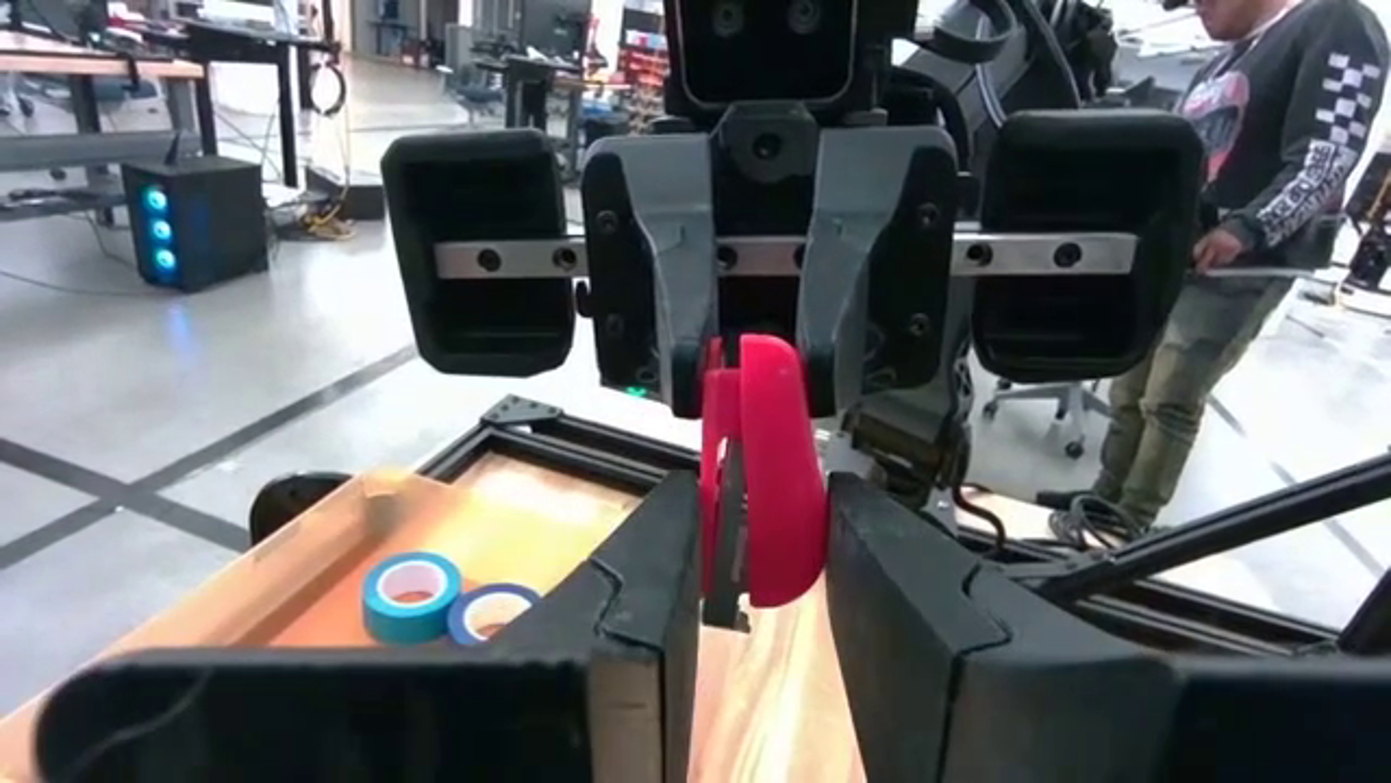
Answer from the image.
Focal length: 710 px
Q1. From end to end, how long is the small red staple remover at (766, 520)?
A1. It's 3.9 centimeters long.

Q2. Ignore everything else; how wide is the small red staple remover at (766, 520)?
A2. Something like 1.8 centimeters.

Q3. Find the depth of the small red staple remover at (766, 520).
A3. 10.1 centimeters, roughly.

